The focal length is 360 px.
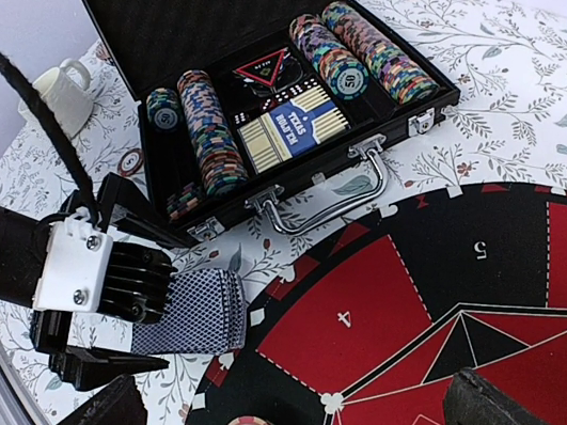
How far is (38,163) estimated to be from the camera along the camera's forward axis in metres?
0.492

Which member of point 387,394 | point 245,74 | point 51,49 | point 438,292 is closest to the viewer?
point 387,394

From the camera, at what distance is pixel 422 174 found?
0.290m

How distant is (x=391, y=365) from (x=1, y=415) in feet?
1.454

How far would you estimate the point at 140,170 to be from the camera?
396 millimetres

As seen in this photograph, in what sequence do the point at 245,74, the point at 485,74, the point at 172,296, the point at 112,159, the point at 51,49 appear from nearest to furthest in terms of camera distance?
the point at 172,296 < the point at 485,74 < the point at 245,74 < the point at 112,159 < the point at 51,49

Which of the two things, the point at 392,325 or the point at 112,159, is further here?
the point at 112,159

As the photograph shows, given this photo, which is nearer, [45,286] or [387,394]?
[45,286]

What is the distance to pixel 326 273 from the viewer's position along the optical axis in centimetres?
27.5

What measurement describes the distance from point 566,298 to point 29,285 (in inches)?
14.06

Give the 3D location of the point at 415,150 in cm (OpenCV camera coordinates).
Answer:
(11.6, -5.5, 30.3)

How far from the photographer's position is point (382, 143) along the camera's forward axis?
29.4cm

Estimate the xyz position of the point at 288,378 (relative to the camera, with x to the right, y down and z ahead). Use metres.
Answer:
(0.004, 0.120, 0.245)

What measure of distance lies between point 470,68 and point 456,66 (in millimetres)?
15

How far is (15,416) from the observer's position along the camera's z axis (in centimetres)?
29.4

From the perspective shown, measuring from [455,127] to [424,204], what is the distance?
88mm

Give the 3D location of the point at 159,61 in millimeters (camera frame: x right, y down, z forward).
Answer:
(-151, -184, 401)

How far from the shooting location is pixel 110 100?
498 millimetres

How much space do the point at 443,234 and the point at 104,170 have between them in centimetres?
39.1

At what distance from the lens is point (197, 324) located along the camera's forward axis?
0.253 meters

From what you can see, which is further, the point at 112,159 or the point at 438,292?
the point at 112,159

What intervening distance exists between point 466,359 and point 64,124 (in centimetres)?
56.6

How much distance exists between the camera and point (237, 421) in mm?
215
